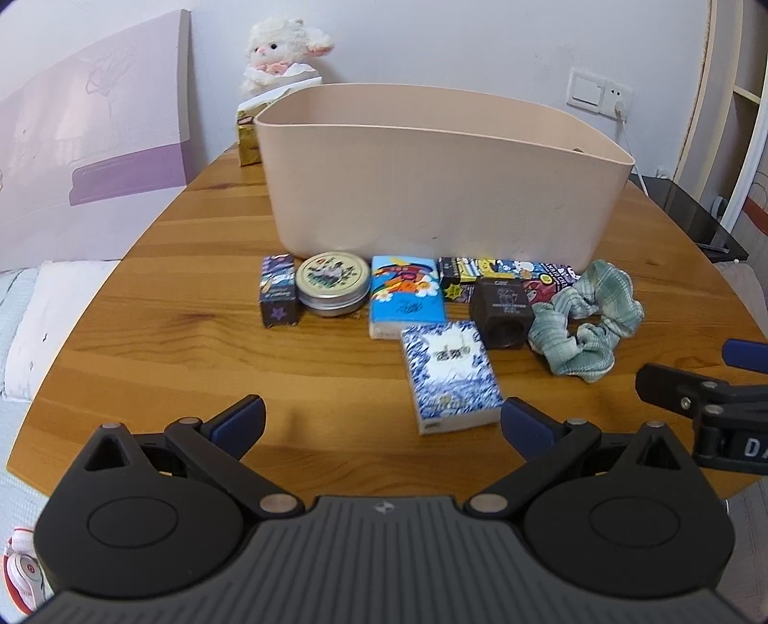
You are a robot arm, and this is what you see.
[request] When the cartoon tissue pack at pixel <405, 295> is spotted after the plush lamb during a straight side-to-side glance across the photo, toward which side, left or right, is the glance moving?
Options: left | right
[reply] right
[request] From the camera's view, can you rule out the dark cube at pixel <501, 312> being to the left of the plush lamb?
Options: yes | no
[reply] yes
